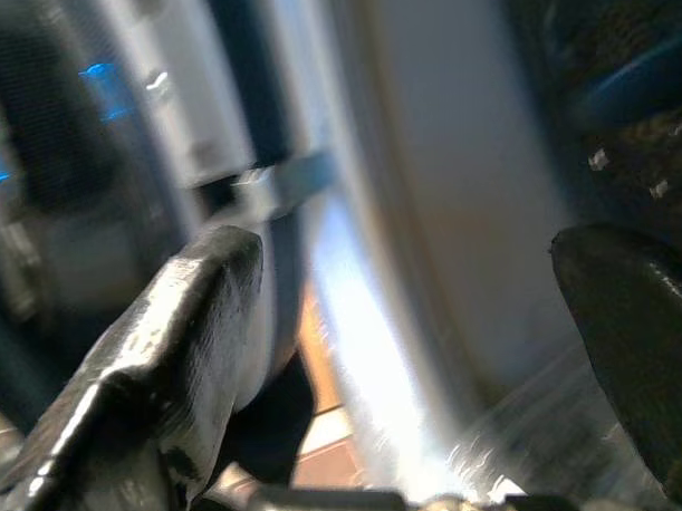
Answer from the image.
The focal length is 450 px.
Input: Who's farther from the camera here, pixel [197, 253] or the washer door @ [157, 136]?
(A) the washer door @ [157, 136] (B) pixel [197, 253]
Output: A
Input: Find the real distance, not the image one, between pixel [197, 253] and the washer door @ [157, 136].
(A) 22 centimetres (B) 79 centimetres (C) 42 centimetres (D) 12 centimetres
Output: D
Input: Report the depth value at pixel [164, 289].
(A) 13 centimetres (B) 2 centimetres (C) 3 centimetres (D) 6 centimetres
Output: D
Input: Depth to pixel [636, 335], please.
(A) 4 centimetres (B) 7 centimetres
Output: B
